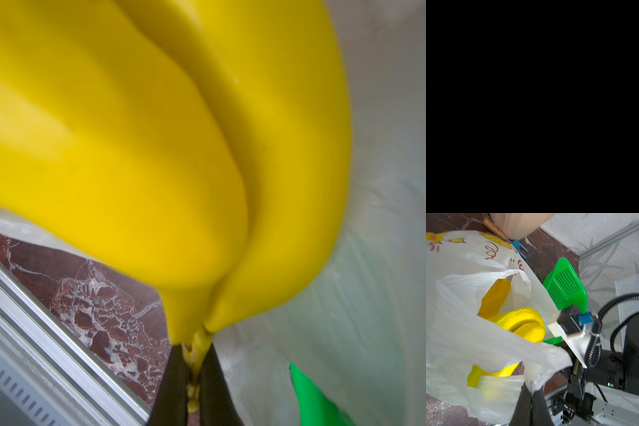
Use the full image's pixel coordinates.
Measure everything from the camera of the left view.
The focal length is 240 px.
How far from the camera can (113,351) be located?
0.27 m

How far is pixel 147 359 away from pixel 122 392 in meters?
0.06

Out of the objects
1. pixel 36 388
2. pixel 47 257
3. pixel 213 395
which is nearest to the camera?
pixel 213 395

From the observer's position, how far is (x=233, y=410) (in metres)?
0.06

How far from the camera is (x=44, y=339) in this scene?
0.896 feet

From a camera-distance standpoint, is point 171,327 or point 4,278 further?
point 4,278

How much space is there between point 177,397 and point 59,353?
11.74 inches

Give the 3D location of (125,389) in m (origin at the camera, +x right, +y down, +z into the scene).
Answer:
(-0.107, 0.198, 0.278)

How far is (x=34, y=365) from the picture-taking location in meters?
0.28

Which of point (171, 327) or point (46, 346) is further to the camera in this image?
point (46, 346)

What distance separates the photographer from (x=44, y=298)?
0.873 ft

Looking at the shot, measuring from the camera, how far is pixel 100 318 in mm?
266

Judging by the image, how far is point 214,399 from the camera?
65 mm

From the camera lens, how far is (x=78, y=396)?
0.926 feet

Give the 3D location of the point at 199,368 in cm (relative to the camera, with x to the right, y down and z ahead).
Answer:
(-0.5, 4.7, 7.8)

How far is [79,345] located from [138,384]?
8.3cm
